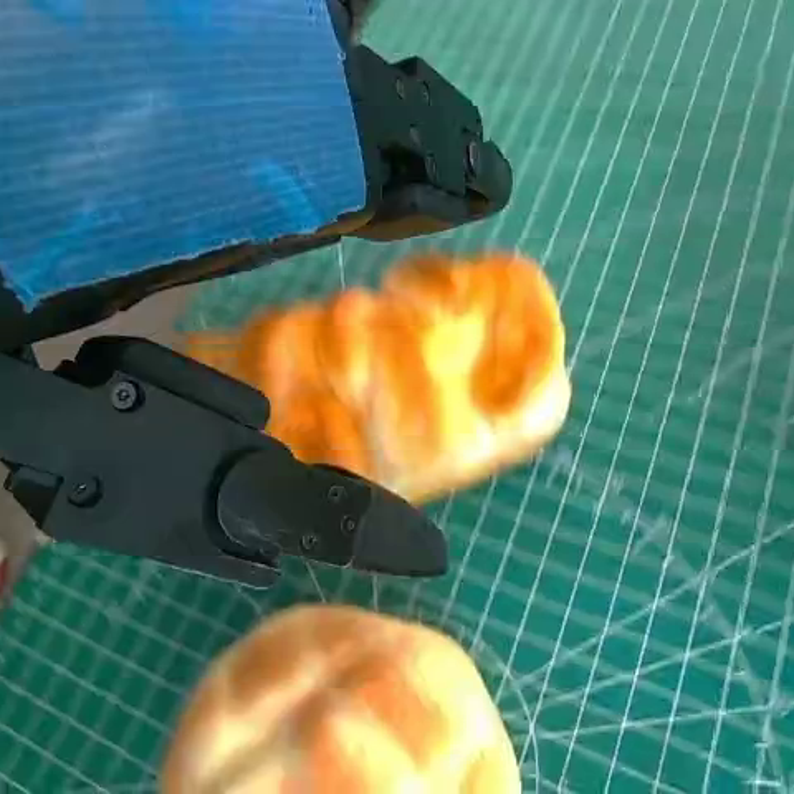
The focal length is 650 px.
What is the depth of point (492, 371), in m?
0.140
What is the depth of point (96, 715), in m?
0.178
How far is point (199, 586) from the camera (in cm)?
18.9
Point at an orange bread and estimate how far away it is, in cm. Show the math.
Position in the image: (338, 698)
Edges: (192, 699), (490, 699)
Span in pixels = 490 - 192 = 298 px
Actual span ≈ 6.3 cm
Distance from the camera = focal length * actual span / span in pixels = 650 * 6.3 / 298 = 13.7 cm
